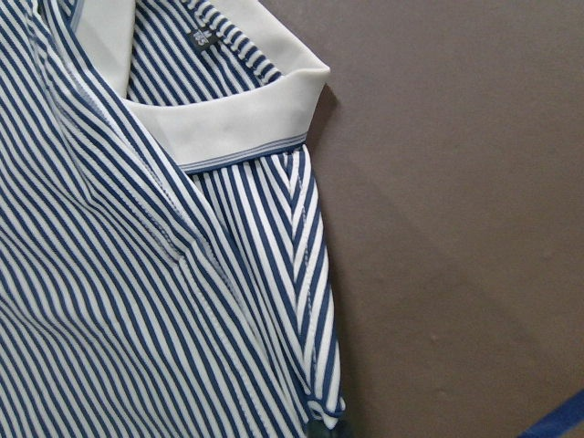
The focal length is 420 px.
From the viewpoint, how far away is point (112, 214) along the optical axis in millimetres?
214

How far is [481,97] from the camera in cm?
20.8

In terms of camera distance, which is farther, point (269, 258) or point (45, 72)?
point (45, 72)

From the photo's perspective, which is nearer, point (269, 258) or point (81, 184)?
point (269, 258)

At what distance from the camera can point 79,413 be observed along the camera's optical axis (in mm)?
228

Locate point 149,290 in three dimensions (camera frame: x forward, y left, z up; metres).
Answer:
(0.213, 0.073, -0.037)

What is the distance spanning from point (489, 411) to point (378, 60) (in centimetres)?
17.7

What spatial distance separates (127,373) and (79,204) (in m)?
0.091

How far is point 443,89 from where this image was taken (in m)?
0.212

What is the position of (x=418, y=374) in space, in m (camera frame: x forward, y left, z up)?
(0.197, -0.059, -0.073)

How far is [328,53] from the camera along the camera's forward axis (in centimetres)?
22.4

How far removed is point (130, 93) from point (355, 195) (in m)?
0.135

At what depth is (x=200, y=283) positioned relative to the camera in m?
0.204

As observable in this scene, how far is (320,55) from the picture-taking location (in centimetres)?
22.5

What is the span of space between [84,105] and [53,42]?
48 millimetres

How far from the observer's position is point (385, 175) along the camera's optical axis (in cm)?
21.2

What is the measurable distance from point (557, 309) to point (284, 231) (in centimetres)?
12.9

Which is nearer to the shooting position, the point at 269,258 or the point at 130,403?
the point at 269,258

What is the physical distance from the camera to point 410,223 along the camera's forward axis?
0.680 ft

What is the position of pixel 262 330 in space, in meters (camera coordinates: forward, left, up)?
(0.195, 0.014, -0.052)

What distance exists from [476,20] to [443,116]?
0.175 ft
